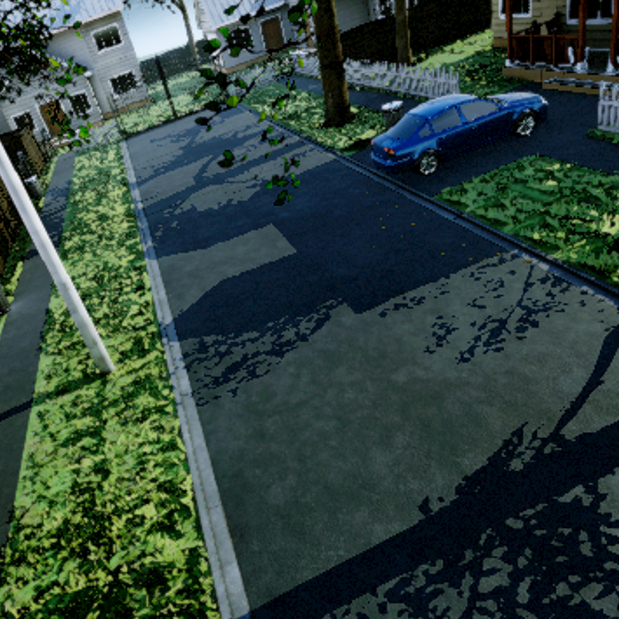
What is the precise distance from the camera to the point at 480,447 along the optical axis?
7334 millimetres

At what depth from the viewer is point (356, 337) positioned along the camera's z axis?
9.99 m

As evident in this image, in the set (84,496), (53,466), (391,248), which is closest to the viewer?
(84,496)

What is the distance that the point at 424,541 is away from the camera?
20.7ft

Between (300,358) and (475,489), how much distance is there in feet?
12.7

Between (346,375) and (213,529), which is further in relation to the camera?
(346,375)

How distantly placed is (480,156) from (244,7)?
3247cm

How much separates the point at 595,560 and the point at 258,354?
596 cm

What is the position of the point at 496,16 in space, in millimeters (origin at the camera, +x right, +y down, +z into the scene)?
(7410, -11932, 25489)

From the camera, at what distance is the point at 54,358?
11535 mm

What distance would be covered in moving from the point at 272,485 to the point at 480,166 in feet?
35.8

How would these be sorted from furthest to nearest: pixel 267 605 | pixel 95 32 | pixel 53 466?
pixel 95 32 → pixel 53 466 → pixel 267 605

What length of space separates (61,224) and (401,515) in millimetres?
18290

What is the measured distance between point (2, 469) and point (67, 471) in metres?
1.32

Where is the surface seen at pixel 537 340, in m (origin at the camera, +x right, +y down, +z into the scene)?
(3.33, 0.51, 8.95)

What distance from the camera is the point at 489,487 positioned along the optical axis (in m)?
6.78

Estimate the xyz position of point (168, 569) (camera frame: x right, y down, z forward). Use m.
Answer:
(-1.74, 3.21, 6.48)

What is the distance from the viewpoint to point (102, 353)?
1032 centimetres

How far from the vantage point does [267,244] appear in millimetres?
14397

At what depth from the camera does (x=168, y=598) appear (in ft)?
20.1

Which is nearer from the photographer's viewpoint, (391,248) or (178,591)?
(178,591)

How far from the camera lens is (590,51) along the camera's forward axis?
1998cm

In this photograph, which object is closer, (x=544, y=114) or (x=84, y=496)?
(x=84, y=496)
